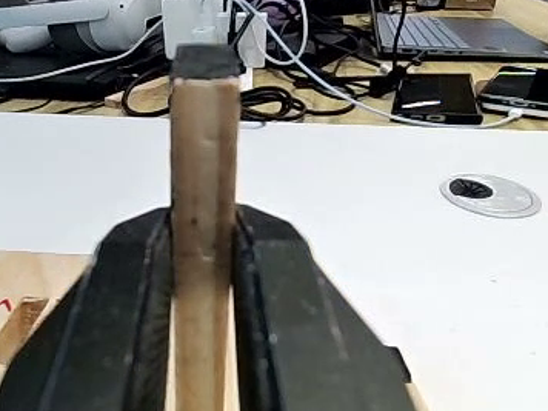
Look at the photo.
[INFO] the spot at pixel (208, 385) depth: 10.4 centimetres
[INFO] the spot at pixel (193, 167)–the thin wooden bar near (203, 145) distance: 0.5 centimetres
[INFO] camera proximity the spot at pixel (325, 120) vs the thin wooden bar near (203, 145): the thin wooden bar near (203, 145)
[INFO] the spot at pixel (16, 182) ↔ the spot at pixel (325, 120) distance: 30.1 centimetres
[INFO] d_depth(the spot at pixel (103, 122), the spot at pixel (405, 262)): 17.4 centimetres
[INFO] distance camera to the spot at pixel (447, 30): 85.5 centimetres
